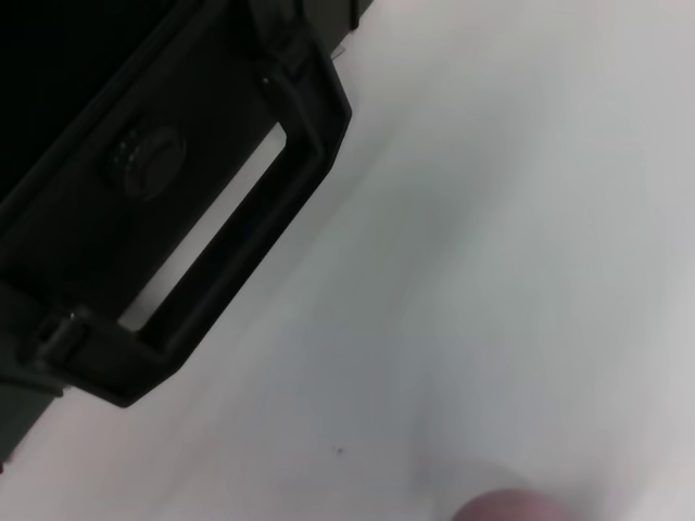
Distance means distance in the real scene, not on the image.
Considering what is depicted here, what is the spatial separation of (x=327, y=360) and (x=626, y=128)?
135mm

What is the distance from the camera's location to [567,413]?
0.746 ft

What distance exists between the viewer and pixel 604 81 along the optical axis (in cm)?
24.6

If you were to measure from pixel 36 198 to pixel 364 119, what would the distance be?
0.13m

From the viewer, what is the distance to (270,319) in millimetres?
230

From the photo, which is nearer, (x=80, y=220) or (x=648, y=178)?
(x=80, y=220)

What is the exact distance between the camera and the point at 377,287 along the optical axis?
23.2cm

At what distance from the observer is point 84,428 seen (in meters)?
0.22

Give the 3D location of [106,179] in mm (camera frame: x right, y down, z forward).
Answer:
(-55, -18, 167)

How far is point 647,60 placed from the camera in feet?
0.81

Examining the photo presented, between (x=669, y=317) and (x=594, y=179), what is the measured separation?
0.05 m

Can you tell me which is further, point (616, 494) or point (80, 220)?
point (616, 494)

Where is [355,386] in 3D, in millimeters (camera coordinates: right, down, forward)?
(9, 45, 227)

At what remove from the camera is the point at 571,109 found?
9.59 inches

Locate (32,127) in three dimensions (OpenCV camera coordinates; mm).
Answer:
(-62, -26, 141)

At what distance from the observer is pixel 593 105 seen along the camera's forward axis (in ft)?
0.80

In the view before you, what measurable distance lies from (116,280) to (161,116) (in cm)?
6.2

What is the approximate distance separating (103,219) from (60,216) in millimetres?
19

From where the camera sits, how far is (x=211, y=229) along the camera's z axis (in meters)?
0.24

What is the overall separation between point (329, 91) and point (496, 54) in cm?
7.3
